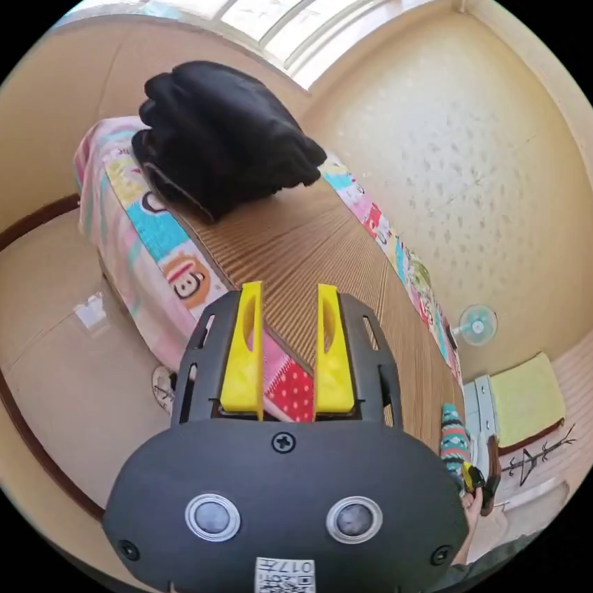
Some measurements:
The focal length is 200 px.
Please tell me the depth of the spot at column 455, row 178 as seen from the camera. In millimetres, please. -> 1175 mm
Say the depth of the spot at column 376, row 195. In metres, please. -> 1.558 m
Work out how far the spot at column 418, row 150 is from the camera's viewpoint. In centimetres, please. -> 119.5 cm
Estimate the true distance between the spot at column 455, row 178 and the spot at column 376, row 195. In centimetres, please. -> 75.7 cm
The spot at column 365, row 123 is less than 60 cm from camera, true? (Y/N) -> N
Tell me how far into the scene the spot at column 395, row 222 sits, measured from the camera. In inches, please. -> 63.3 in
